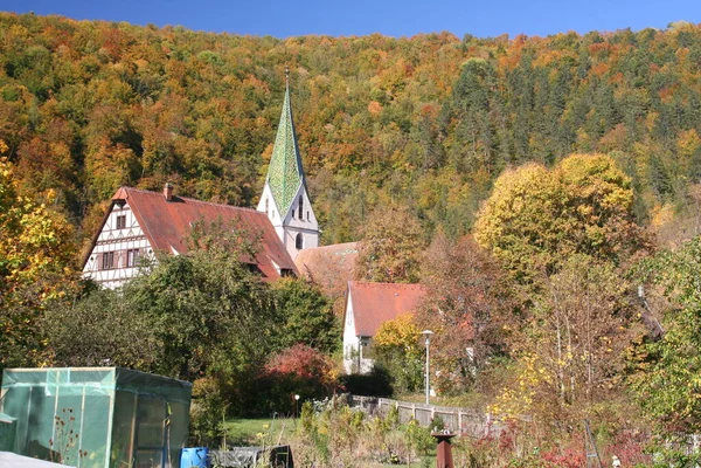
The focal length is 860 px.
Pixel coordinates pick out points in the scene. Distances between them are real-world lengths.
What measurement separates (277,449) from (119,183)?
63.7 meters

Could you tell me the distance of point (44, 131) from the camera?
78.8 meters

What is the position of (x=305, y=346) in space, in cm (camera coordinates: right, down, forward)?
(-176, 442, 3353)

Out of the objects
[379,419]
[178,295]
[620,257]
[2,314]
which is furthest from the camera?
[620,257]

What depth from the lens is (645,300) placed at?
1247 inches

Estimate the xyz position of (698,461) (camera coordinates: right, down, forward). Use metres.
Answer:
(4.43, 2.90, 10.92)

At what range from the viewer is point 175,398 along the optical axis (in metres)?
13.2

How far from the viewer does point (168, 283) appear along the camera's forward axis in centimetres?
2628

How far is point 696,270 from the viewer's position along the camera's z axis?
1182cm

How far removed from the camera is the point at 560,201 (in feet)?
126

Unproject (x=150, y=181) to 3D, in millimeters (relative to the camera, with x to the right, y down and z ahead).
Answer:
(-18035, -4680, 77062)

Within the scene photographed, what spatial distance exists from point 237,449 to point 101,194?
204 feet

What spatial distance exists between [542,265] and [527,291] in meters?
3.33

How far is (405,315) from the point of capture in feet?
124

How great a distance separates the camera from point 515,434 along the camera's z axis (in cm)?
1591

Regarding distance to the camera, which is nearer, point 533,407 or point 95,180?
point 533,407

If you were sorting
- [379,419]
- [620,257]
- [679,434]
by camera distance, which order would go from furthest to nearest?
[620,257] → [379,419] → [679,434]

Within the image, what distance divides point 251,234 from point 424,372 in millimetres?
19864

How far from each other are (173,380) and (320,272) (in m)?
48.6

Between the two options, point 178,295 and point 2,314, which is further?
point 178,295

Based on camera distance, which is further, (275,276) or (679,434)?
(275,276)

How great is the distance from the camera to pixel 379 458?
16719mm

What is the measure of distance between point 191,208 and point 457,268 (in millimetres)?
24350
